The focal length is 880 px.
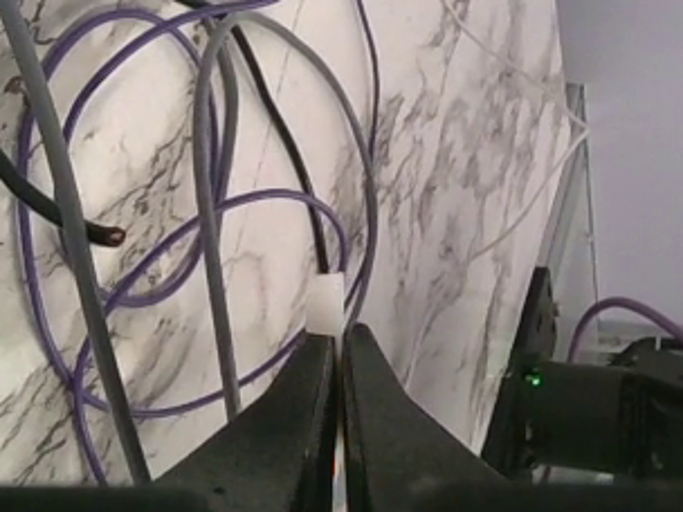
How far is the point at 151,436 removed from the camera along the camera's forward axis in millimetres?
203

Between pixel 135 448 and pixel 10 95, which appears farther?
pixel 135 448

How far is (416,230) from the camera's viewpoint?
36.3cm

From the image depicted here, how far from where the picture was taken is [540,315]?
1.873ft

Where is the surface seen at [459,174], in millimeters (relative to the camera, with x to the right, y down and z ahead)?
(56, -39, 417)

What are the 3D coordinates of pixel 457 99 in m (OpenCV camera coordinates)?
(0.054, -0.073, 0.409)

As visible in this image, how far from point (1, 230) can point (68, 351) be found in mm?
30

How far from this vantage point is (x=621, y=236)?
2.670ft

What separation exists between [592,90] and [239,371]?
1.859 ft

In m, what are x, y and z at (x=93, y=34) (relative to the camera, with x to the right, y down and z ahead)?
(-0.051, -0.045, 0.179)

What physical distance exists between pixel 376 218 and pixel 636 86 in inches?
18.49

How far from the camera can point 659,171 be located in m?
0.756

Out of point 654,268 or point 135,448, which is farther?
point 654,268

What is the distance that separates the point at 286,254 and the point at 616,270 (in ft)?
2.115

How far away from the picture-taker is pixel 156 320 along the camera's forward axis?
20.3cm

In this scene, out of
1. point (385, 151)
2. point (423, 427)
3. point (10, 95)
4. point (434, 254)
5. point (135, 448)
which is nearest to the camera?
point (423, 427)

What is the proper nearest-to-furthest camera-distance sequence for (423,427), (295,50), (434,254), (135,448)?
1. (423,427)
2. (135,448)
3. (295,50)
4. (434,254)

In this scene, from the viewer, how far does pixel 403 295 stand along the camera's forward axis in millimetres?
352

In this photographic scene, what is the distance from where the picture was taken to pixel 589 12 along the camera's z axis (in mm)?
681

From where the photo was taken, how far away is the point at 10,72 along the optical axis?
0.522ft

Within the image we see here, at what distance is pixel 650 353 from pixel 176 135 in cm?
36.3

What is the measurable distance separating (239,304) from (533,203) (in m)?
0.361

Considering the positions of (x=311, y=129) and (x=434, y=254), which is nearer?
(x=311, y=129)
